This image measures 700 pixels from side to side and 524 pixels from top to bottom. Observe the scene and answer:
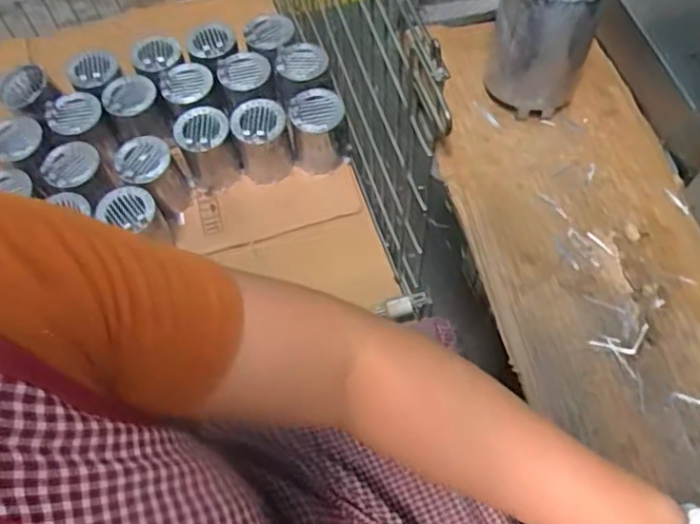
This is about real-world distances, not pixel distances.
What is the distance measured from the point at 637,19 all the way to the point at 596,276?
28.2 cm

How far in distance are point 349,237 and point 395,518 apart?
547 millimetres

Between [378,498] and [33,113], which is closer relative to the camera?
[378,498]

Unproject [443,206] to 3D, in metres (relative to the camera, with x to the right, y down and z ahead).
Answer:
(0.215, -0.127, 1.439)

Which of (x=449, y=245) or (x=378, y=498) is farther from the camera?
(x=449, y=245)

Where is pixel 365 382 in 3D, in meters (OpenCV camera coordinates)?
(0.009, 0.070, 0.356)

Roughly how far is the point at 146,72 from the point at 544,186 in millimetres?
729

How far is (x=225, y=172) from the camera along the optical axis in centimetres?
106.3

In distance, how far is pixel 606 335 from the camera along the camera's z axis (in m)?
0.504

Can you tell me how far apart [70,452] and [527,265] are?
40.1cm

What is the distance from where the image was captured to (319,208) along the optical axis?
1044 mm

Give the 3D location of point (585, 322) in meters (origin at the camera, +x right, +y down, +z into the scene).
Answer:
(0.193, 0.050, 0.512)

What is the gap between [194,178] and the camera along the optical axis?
107.0 cm

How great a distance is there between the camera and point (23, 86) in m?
1.041

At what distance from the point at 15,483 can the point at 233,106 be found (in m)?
0.861

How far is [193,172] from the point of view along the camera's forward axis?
1.065 m

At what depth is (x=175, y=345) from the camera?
283 mm

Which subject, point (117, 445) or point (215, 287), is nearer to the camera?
point (117, 445)

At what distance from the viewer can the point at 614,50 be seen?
667 millimetres

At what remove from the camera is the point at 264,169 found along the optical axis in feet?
3.486

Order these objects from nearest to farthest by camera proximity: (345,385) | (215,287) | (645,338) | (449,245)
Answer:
(215,287)
(345,385)
(645,338)
(449,245)

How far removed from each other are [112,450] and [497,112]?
1.658 feet

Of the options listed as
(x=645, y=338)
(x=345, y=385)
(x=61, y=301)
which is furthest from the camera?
(x=645, y=338)
